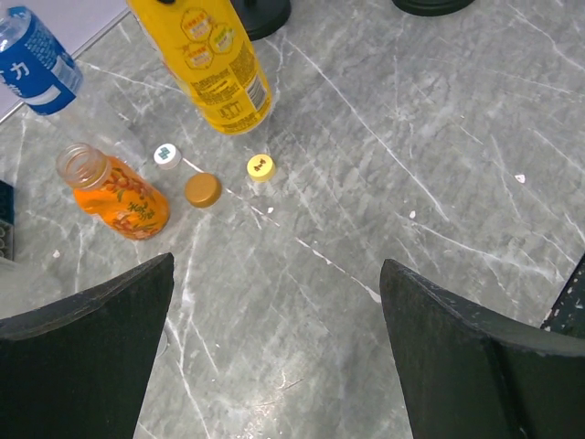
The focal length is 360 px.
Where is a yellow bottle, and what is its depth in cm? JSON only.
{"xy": [206, 49], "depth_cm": 26.2}
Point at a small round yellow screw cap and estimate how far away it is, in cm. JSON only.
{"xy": [260, 165], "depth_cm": 39.1}
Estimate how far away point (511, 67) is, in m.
0.390
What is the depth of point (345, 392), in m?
0.291
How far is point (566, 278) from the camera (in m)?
0.292
